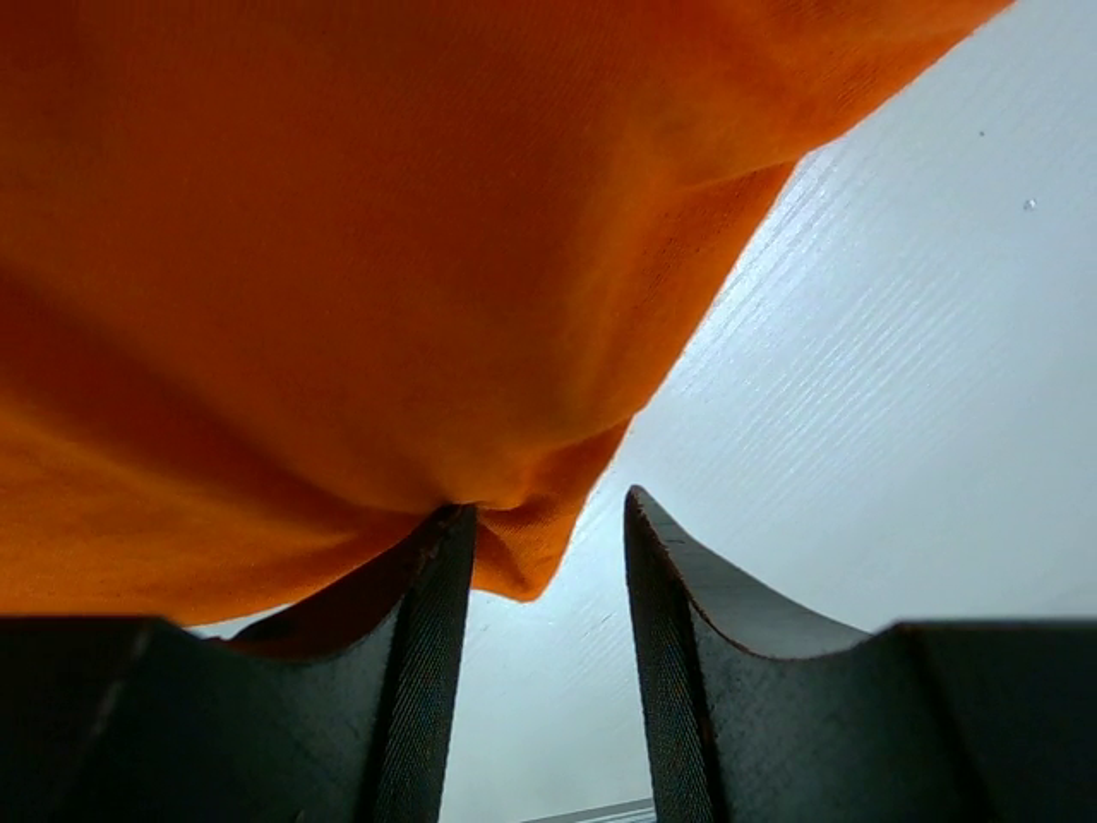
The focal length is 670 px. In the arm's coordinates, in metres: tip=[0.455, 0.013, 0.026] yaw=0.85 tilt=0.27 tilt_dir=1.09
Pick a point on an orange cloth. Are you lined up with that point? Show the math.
Orange cloth: pixel (352, 266)
Going straight down, the gripper lands at: (537, 468)
Offset right in the picture ~ -0.030 m
Offset up in the picture ~ 0.055 m
Picture right, in the arm's axes = (cos(yaw), sin(yaw)) = (cos(0.85), sin(0.85)) = (0.660, 0.751)
Picture up, in the arm's axes = (-sin(yaw), cos(yaw)) = (-0.751, 0.660)
Move = offset right * picture right + offset up * picture up = -0.030 * (0.660, 0.751) + 0.055 * (-0.751, 0.660) = (-0.061, 0.014) m
New position = tip + move = (0.455, 0.013) + (-0.061, 0.014) = (0.394, 0.027) m
Length of the move = sqrt((-0.061)**2 + 0.014**2) = 0.063 m
Lined up (within 0.02 m)? 0.063 >= 0.02, so no
